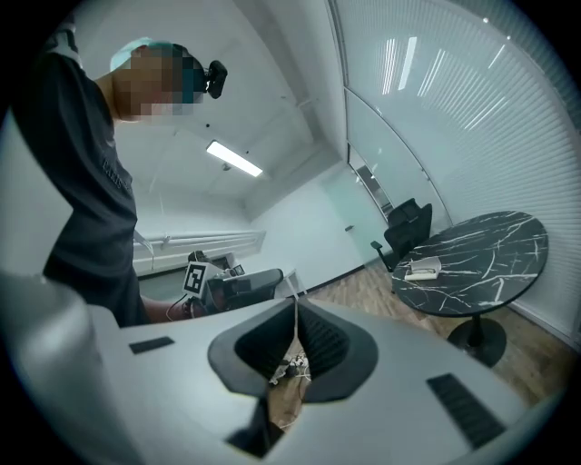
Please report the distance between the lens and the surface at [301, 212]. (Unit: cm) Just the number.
344.3
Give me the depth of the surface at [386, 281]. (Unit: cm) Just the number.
183.5
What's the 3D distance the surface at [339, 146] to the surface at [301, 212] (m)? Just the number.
1.803
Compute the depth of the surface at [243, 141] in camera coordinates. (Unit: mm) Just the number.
2402
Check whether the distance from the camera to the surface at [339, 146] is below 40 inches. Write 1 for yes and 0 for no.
0
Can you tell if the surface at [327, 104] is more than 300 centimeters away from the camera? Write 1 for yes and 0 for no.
0
